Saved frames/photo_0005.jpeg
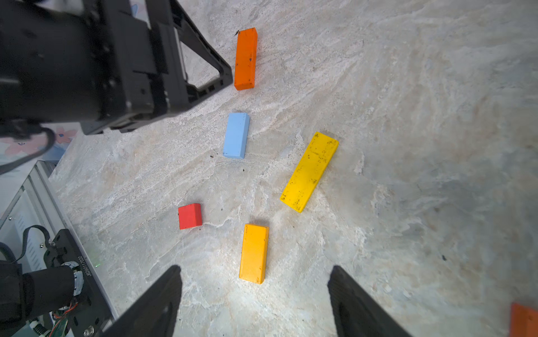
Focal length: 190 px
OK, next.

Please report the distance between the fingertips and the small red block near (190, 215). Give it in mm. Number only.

197

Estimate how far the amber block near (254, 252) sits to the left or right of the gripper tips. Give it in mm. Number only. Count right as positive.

-5

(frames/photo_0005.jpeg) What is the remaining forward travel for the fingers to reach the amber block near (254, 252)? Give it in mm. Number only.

98

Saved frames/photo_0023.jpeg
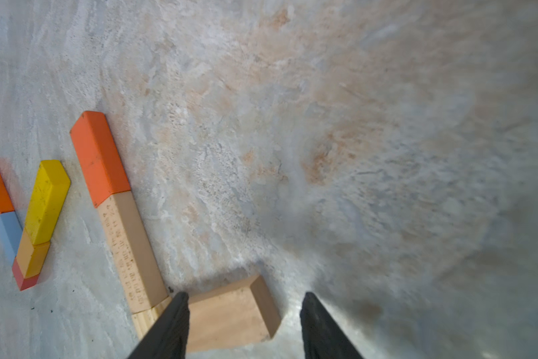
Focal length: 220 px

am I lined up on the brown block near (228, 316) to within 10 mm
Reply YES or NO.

NO

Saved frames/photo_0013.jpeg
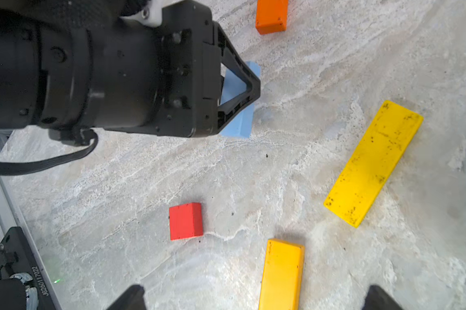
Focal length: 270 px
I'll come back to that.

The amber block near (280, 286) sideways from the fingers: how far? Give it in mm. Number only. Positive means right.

+17

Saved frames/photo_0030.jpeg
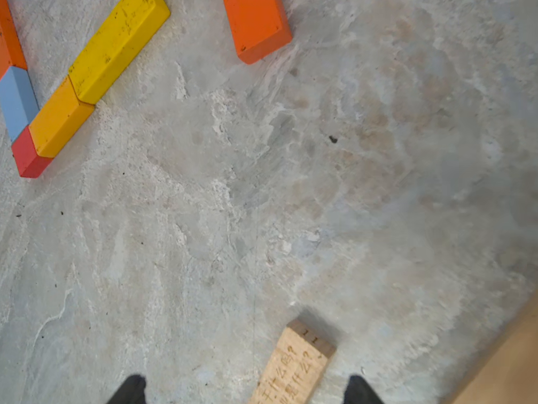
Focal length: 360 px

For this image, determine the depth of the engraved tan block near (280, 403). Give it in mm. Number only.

180

